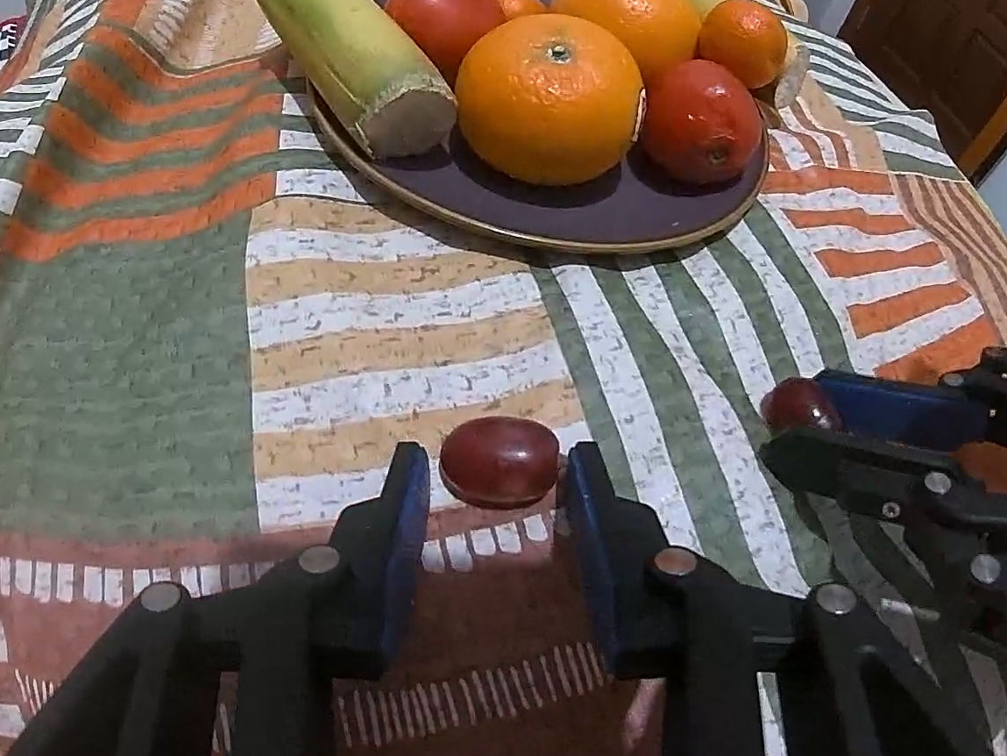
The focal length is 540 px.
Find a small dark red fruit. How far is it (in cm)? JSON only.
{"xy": [497, 462], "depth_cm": 11.5}
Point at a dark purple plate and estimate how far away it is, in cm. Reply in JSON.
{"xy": [633, 209], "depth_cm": 18.2}
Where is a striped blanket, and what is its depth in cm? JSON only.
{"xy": [112, 336], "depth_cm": 13.0}
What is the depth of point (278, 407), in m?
0.127
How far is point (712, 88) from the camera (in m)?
0.166
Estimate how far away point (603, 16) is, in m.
0.180
